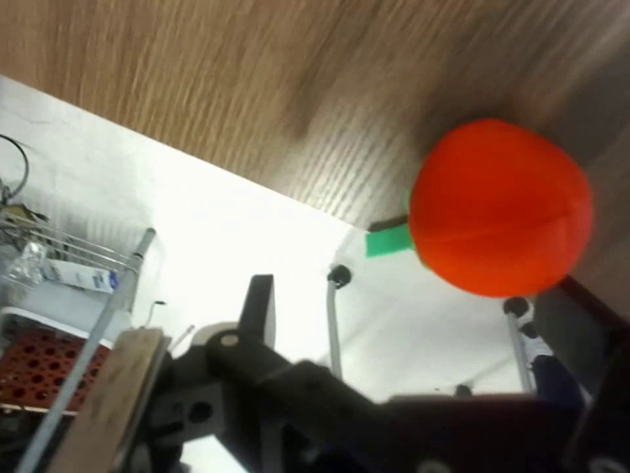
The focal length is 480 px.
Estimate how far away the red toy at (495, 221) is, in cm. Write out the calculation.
True size ≈ 4.7 cm
Edge pixels: (462, 289), (538, 136)
Size in pixels = √((538 - 462)² + (289 - 136)²) = 171 px
Depth = focal length · true size / size in pixels = 480 · 4.7 / 171 = 13.2 cm
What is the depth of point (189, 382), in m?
0.103
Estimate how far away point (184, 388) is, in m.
0.100
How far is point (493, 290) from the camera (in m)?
0.134
